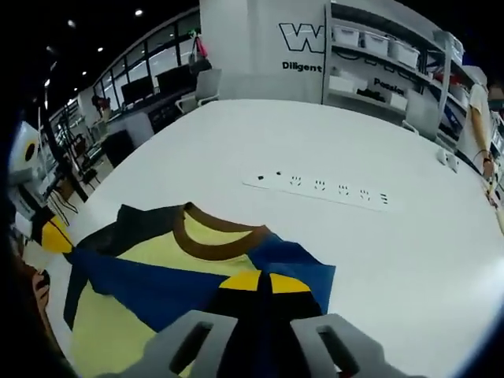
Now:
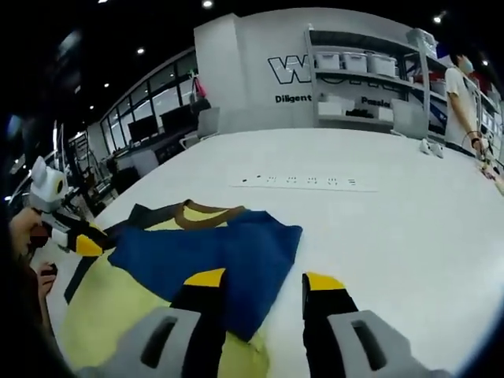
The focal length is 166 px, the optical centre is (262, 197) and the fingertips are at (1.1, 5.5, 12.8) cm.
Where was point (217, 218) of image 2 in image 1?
[235, 246]
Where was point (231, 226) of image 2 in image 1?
[255, 264]
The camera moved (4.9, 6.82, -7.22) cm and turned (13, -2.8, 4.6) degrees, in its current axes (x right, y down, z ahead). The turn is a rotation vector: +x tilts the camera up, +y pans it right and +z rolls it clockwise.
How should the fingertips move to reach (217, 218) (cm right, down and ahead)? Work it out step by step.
Same point in image 1: (235, 246)
Lens distortion: small
Without the rotation = (235, 246) rotated by (-13, 2.8, -4.6) degrees = (247, 292)
Shift in y = 292 - 218 = 74 px
Pixels from centre = 292 - 197 = 95 px
Depth = (focal length * move down - pixels from centre * move ahead) / shift = (166 * 6.82 - 95 * (-7.22)) / 74 = (1132.12 - (-685.9)) / 74 = 1818.02 / 74 = 24.6 cm
Right of the camera ~ -6.8 cm
Down from the camera ~ 3.3 cm
From the fingertips = (right, down, depth) - fingertips = (-6.8, 3.3, 24.6) - (1.1, 5.5, 12.8) = (-7.9, -2.2, 11.8) cm
Between the fingers? no
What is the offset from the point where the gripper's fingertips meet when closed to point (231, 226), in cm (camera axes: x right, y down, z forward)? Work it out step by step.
Same point in image 1: (255, 264)
Lens distortion: small
Without the rotation = (255, 264) rotated by (-13, 2.8, -4.6) degrees = (271, 313)
Shift in y = 313 - 226 = 87 px
Pixels from centre = 313 - 197 = 116 px
Depth = (focal length * move down - pixels from centre * move ahead) / shift = (166 * 6.82 - 116 * (-7.22)) / 87 = (1132.12 - (-837.52)) / 87 = 1969.64 / 87 = 22.6 cm
Right of the camera ~ -4.2 cm
Down from the camera ~ 4.1 cm
From the fingertips = (right, down, depth) - fingertips = (-4.2, 4.1, 22.6) - (1.1, 5.5, 12.8) = (-5.3, -1.4, 9.8) cm
Between the fingers? no
